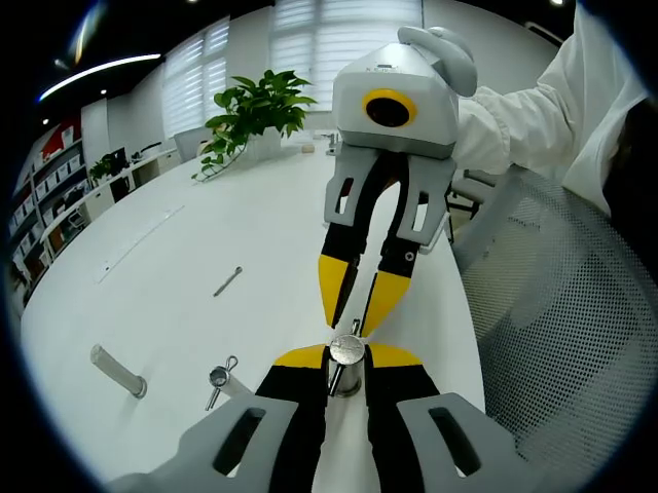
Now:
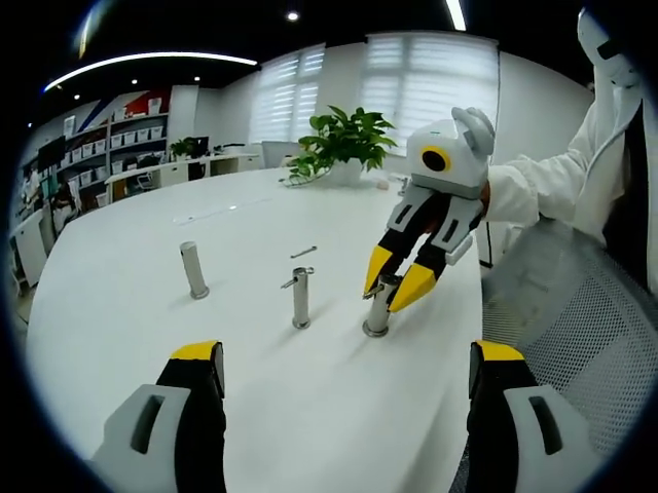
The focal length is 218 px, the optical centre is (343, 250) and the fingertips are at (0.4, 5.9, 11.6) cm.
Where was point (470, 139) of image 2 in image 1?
[442, 74]
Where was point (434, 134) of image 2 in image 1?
[383, 68]
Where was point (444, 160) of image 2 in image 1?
[407, 110]
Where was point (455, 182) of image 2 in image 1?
[423, 139]
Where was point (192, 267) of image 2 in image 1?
[115, 372]
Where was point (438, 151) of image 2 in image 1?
[396, 97]
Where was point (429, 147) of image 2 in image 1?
[378, 92]
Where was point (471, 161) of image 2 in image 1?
[448, 107]
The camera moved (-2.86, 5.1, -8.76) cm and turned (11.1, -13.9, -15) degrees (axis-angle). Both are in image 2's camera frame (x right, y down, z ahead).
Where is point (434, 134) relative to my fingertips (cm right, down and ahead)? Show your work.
Same point in image 1: (383, 68)
Lens distortion: too large to triangulate
Depth ≈ 15.3 cm
Right of the camera ≈ 7.7 cm
Down from the camera ≈ -9.8 cm
From the fingertips = (right, down, depth) - fingertips = (7.7, -9.8, 15.3) - (0.4, 5.9, 11.6) = (7.3, -15.7, 3.7) cm
Between the fingers? no
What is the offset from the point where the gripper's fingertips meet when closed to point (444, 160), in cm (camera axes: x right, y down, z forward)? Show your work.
Same point in image 1: (407, 110)
Lens distortion: too large to triangulate
Depth ≈ 15.8 cm
Right of the camera ≈ 8.5 cm
Down from the camera ≈ -7.6 cm
From the fingertips = (right, down, depth) - fingertips = (8.5, -7.6, 15.8) - (0.4, 5.9, 11.6) = (8.1, -13.5, 4.2) cm
Between the fingers? no
